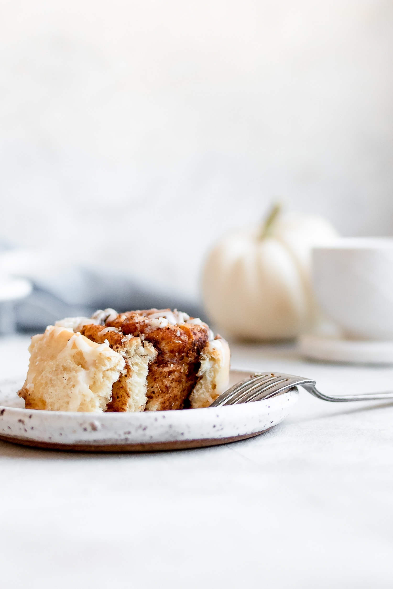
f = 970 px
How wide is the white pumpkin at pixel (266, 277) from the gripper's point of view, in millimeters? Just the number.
120
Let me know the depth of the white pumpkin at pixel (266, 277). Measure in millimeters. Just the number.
779
